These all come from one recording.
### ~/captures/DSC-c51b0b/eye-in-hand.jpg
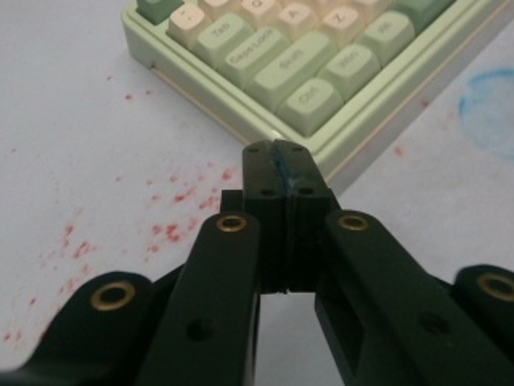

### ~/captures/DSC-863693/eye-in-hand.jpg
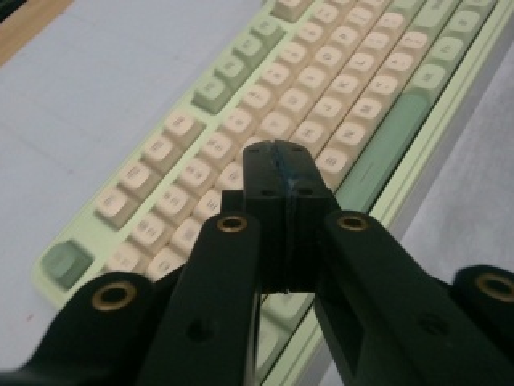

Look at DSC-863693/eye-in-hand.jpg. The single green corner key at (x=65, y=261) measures 2.0 cm across.
